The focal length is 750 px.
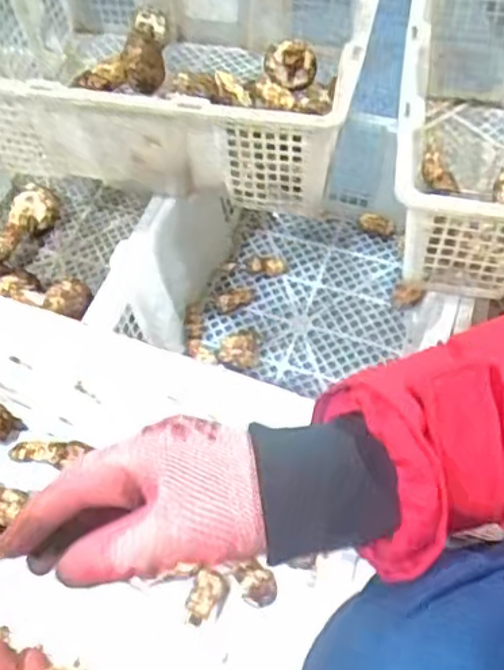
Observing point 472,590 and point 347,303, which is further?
point 347,303

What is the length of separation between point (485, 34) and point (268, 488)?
0.699 meters

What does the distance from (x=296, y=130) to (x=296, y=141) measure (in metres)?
0.018

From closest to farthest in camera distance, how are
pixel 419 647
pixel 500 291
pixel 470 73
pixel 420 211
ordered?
pixel 419 647, pixel 420 211, pixel 500 291, pixel 470 73

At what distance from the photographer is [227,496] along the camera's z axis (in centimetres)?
32.9

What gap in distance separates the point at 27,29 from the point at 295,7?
356 millimetres

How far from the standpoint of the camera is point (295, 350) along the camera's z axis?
952mm

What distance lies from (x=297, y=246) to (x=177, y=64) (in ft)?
0.995

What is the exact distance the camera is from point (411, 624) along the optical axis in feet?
1.083

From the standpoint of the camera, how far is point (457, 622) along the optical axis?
327 millimetres

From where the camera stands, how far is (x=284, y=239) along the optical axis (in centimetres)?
103.7

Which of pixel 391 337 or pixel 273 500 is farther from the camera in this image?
pixel 391 337

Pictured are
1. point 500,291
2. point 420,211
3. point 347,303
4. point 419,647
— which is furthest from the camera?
point 347,303

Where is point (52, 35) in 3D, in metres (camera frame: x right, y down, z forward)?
(-0.278, -0.415, 1.021)

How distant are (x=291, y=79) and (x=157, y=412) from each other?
0.487m

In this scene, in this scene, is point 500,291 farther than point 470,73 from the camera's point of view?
No

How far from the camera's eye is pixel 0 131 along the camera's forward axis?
876 millimetres

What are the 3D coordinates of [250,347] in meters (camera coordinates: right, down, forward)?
(-0.002, 0.016, 0.934)

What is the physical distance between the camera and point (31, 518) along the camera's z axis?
35.0 cm

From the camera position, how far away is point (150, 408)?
0.658 m

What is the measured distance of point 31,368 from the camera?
0.697 metres

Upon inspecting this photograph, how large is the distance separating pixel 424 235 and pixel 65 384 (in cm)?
36.2

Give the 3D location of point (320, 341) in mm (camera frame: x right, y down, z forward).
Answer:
(87, 7, 957)
